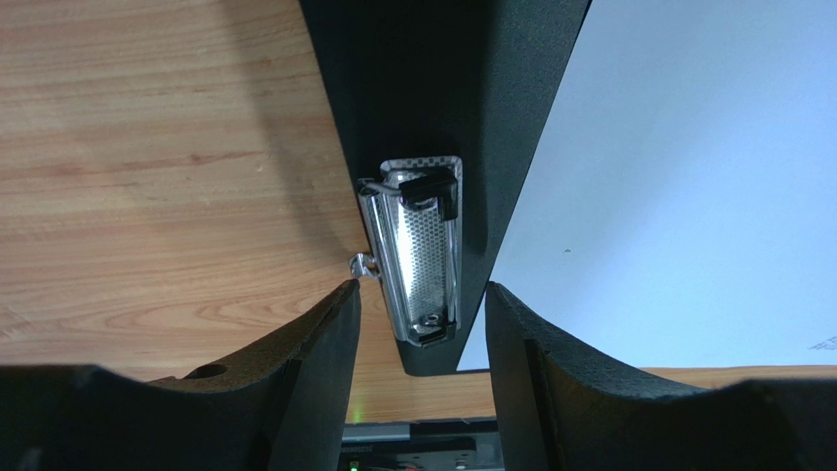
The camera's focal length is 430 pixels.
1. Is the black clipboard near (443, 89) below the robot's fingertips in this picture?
No
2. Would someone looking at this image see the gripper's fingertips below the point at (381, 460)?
No
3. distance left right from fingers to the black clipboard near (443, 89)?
Right 0.5 centimeters
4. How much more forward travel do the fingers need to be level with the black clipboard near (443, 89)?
1.0 centimeters
